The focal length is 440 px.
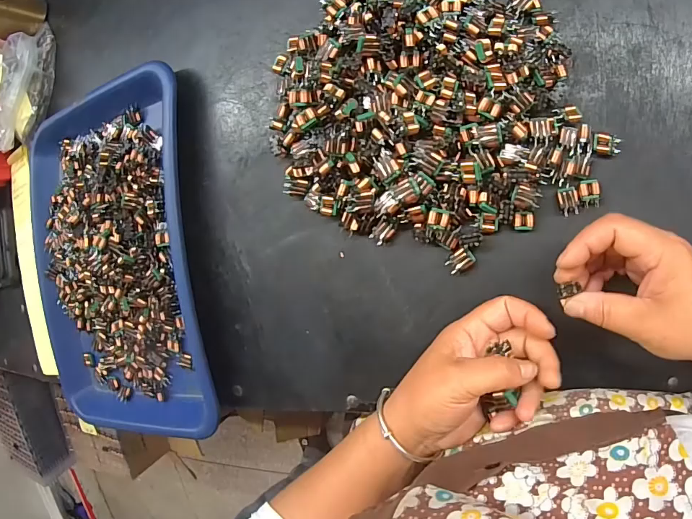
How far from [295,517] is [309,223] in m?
0.22

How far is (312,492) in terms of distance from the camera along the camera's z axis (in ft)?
0.94

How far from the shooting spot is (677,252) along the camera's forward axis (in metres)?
0.19

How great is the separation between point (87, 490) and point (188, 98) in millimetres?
1964

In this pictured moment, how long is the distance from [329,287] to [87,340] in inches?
12.22

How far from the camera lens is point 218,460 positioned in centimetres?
132.4

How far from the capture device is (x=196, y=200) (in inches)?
14.99

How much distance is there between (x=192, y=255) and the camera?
1.280 feet

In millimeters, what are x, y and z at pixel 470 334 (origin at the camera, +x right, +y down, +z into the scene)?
(79, 49, 275)

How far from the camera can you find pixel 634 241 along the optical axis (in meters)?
0.20

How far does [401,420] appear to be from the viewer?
0.27m

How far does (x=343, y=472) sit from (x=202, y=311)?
19.5 centimetres

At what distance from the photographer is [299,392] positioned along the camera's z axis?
1.220 feet

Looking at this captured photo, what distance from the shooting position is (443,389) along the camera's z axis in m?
0.25

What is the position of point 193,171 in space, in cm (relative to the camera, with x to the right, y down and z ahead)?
(-14.1, -7.7, 38.0)

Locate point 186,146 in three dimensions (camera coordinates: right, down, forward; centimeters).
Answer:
(-15.1, -10.1, 38.0)
